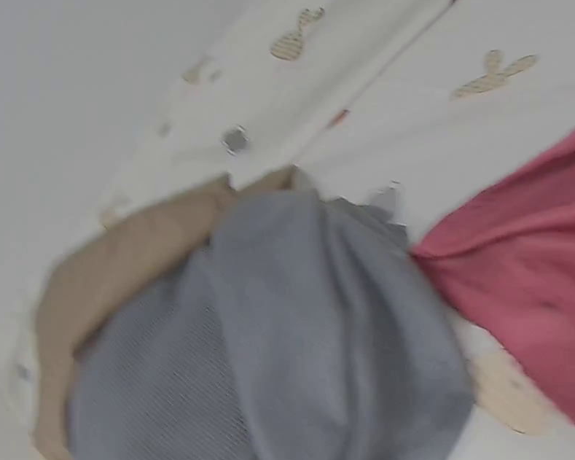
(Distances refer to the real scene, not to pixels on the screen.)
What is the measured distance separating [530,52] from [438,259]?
0.221 meters

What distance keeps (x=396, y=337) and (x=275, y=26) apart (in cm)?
48.6

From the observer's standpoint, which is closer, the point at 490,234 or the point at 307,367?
the point at 307,367

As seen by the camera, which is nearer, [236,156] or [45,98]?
[236,156]

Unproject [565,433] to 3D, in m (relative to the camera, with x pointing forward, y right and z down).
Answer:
(0.146, 0.144, 0.100)

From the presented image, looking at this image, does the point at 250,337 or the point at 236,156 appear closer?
the point at 250,337

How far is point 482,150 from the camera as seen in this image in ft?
0.899

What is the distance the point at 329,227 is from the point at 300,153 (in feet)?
0.899

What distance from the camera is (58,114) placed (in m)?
0.764

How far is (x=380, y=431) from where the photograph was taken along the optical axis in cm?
16.5

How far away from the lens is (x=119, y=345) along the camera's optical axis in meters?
0.217

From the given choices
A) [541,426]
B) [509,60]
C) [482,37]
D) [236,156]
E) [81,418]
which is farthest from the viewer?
[236,156]

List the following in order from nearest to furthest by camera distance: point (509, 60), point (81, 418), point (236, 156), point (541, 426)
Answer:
point (541, 426)
point (81, 418)
point (509, 60)
point (236, 156)

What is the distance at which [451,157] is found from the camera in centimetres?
29.3

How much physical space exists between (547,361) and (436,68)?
0.313 m

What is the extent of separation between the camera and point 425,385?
18.8 cm

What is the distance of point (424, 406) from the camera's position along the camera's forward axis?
185 mm

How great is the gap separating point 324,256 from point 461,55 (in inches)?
11.46

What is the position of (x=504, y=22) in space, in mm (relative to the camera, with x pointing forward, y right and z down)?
(329, 210, -217)

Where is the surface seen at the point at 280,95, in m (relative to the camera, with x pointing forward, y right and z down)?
(0.483, -0.010, -0.173)

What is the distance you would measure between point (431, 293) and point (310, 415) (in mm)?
99

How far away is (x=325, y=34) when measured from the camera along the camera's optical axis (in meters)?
0.452

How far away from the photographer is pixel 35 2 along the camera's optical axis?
0.667 meters
